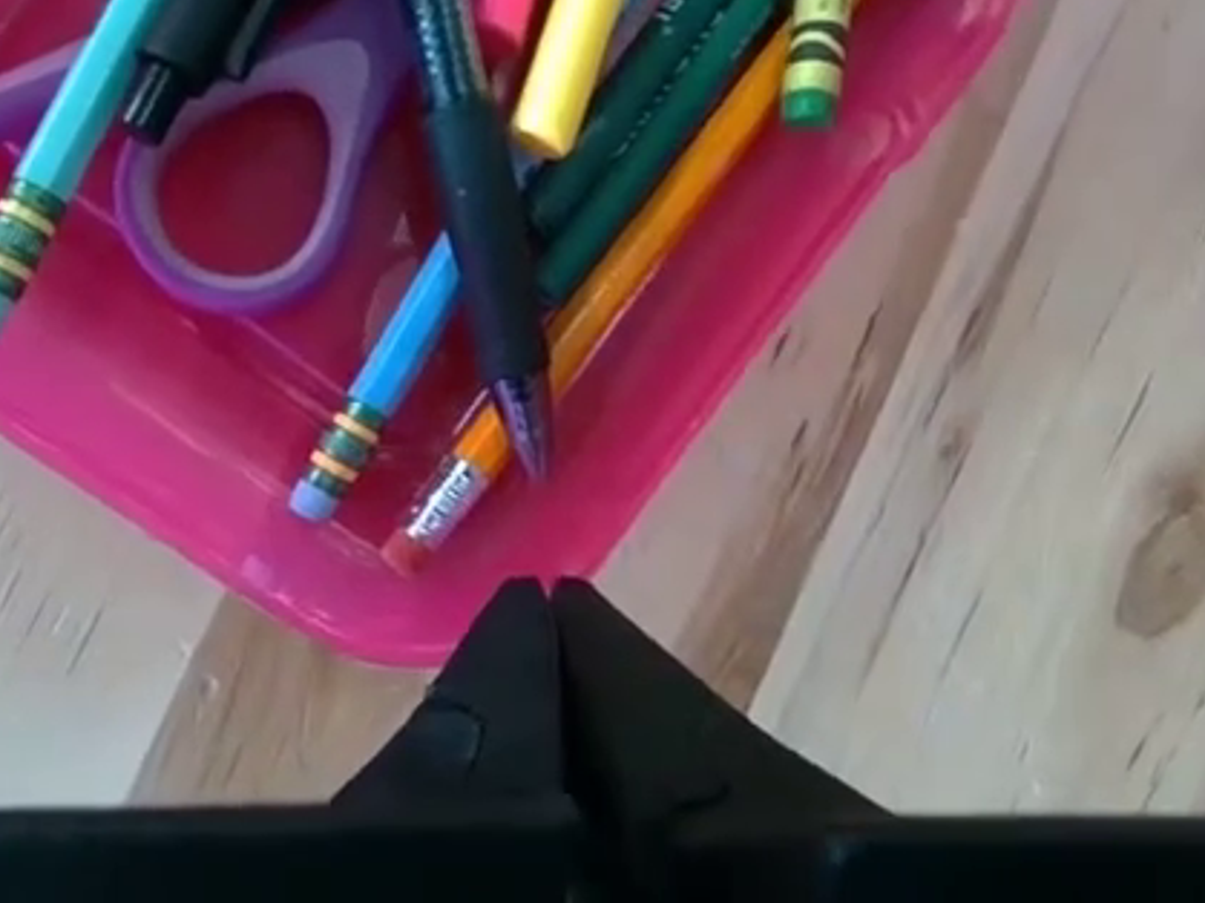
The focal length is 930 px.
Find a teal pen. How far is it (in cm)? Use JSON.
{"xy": [76, 125], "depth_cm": 11.6}
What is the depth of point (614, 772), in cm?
6.9
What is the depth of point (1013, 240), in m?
0.16
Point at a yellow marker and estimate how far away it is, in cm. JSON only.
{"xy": [567, 56], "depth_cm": 12.1}
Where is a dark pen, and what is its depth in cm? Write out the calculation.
Pixel: (464, 130)
Opposite edges: (443, 215), (521, 197)
Size in pixels = √((521 - 443)² + (215 - 197)²) = 80 px
Actual size ≈ 1.1 cm
Depth = focal length × actual size / size in pixels = 930 × 1.1 / 80 = 12.8 cm
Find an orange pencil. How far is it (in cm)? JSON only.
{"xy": [473, 464], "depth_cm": 13.4}
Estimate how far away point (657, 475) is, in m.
0.15
